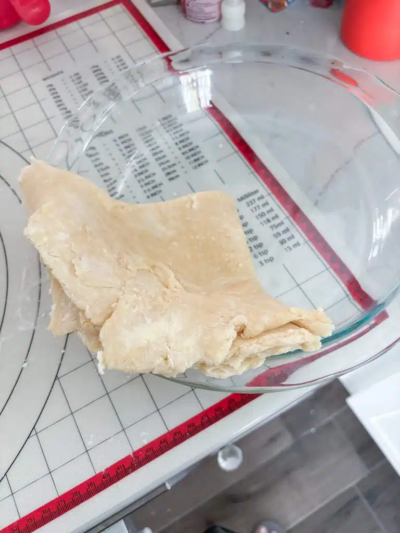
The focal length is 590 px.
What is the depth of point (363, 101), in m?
0.458
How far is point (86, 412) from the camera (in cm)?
38.4
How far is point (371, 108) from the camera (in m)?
0.455
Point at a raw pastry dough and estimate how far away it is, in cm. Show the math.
Pixel: (157, 279)
Endpoints: (23, 192), (313, 350)
Size in the image = sqrt((313 - 23)^2 + (350 - 192)^2) = 330 px
Physical size: about 19.0 cm
Distance from the camera = focal length * physical size / size in the image = 590 * 19.0 / 330 = 34.0 cm
